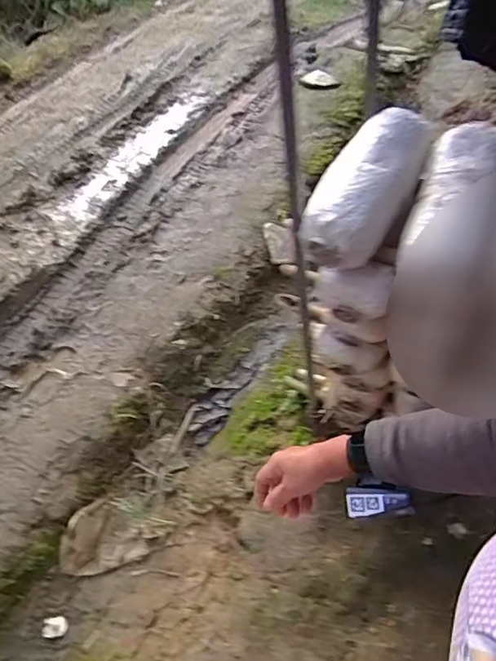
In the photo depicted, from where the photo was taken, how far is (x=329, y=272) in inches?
37.12

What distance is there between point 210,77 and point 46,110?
33.50 inches

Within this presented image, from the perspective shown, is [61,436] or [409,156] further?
[61,436]

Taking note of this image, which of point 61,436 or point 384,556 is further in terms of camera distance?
point 61,436

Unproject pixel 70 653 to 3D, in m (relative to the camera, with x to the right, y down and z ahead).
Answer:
(-0.442, 0.805, 1.258)

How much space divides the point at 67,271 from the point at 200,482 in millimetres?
964

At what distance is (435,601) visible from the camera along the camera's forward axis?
116.6 cm

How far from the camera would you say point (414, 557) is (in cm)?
122.4

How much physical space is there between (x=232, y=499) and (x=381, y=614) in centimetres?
47.5

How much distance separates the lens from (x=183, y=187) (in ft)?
7.02

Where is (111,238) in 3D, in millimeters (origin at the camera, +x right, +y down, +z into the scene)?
(-542, -364, 1999)

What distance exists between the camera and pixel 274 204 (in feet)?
6.68

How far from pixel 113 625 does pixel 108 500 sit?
0.31m

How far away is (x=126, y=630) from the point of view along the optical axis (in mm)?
1272

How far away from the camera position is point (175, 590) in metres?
1.32

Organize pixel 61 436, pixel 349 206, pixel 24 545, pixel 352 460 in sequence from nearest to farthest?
pixel 352 460 → pixel 349 206 → pixel 24 545 → pixel 61 436

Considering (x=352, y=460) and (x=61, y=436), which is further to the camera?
(x=61, y=436)

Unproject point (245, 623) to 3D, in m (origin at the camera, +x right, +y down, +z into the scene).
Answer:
(-0.007, 0.684, 1.177)

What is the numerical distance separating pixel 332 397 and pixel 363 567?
1.373ft

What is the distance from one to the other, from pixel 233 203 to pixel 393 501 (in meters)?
1.68

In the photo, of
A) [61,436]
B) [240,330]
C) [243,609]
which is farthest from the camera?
[240,330]

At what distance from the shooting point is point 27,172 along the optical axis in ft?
7.30

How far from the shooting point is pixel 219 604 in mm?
1244
